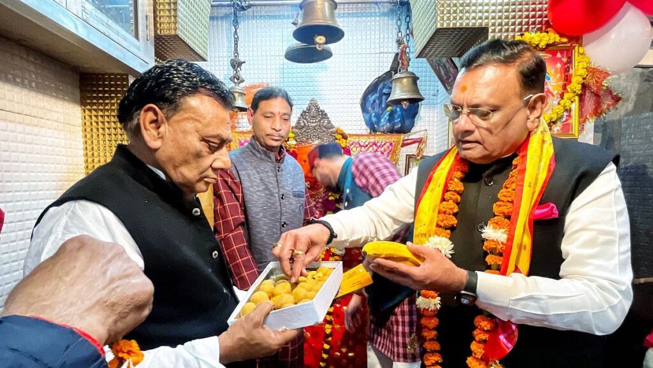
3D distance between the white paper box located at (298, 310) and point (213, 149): 33.3 centimetres
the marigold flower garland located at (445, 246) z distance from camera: 89.6 centimetres
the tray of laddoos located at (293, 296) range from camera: 74.8 centimetres
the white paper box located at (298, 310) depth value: 68.2 centimetres
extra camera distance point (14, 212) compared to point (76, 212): 31.7 centimetres
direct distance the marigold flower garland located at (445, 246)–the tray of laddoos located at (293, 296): 33.9 centimetres
